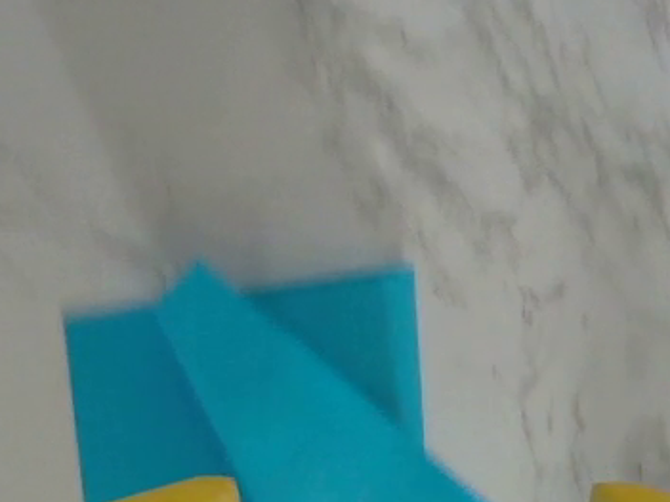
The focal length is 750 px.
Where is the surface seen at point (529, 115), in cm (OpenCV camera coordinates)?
(6.5, -4.5, 24.8)

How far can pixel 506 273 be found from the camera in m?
0.241

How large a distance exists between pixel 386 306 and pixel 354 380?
0.074ft

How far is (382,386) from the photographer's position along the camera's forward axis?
20.2 cm

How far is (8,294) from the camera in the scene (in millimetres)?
139

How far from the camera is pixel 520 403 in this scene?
0.247 metres

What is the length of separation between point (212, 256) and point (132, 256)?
0.73 inches

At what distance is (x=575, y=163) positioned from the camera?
0.268m

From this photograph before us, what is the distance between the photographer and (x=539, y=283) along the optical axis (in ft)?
0.833

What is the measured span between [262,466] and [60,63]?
0.090m

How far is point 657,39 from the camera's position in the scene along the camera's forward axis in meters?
0.313

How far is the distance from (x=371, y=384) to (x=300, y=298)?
0.034m

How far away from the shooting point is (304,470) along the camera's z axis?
0.166m

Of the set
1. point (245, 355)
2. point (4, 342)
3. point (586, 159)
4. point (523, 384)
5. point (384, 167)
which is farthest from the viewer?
point (586, 159)

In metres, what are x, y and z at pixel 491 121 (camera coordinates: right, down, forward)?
(0.049, -0.041, 0.234)

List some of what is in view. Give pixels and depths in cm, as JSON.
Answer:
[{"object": "folded paper", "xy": [315, 481], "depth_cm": 16.7}]

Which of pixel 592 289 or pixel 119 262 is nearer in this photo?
pixel 119 262

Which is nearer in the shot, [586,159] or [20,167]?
[20,167]
